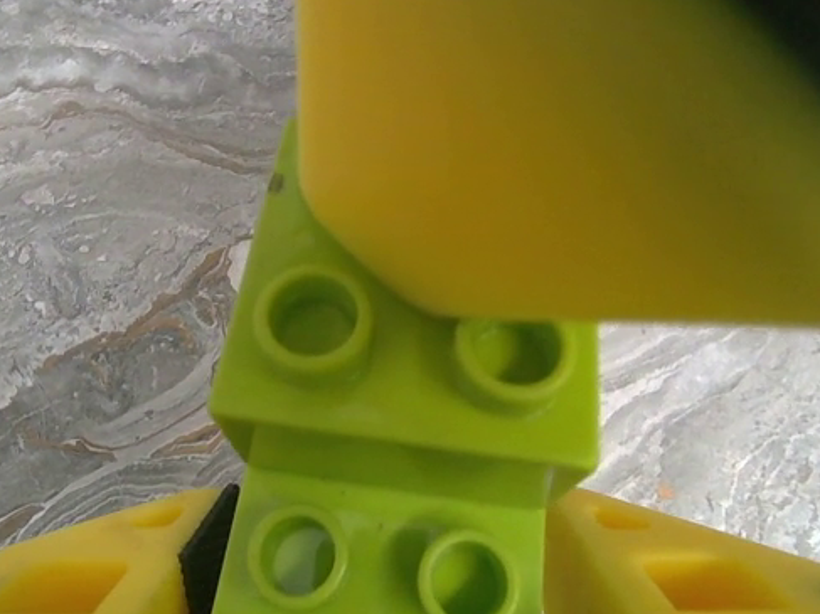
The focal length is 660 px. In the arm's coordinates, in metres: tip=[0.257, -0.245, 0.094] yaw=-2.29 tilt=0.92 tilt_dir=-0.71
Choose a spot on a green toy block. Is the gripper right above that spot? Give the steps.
Green toy block: at (403, 428)
Where the gripper would land: (386, 523)
Offset right in the image ≈ 0.001 m
Offset up in the image ≈ 0.003 m
Image right, in the arm's axes = (cos(yaw), sin(yaw)) = (cos(-2.29), sin(-2.29)) = (-0.659, -0.752)
Image up, in the arm's axes = (-sin(yaw), cos(yaw)) = (0.752, -0.659)
Move = offset right × image right + offset up × image up = 0.001 × (-0.659, -0.752) + 0.003 × (0.752, -0.659) = (0.002, -0.003) m
New position = tip + move = (0.257, -0.245) + (0.002, -0.003) = (0.259, -0.248) m
Distance to move = √(0.002² + (-0.003)²) = 0.004 m
Lined up (within 0.02 m)? 0.004 < 0.02, so yes
